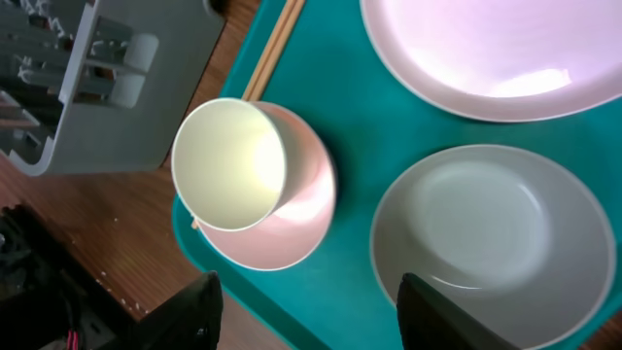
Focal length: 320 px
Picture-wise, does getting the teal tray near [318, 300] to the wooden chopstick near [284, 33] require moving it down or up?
up

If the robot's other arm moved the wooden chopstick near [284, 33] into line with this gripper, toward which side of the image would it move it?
right

